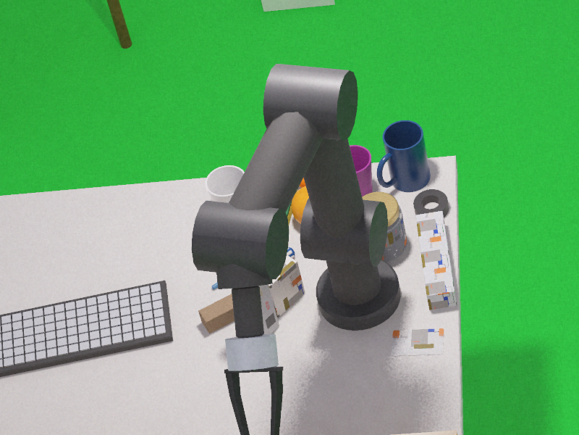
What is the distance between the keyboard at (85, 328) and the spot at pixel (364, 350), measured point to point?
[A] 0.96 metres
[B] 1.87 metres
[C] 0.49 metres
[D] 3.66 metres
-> [C]
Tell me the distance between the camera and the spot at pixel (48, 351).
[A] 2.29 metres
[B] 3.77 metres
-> [B]
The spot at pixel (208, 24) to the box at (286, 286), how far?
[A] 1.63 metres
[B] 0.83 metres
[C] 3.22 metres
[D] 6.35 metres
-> [A]
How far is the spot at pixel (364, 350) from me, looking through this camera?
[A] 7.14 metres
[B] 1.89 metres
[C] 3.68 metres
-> [C]
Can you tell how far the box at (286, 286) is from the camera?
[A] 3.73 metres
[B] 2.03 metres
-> [A]
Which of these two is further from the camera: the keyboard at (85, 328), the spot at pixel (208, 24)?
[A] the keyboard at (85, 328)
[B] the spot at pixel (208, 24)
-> [B]
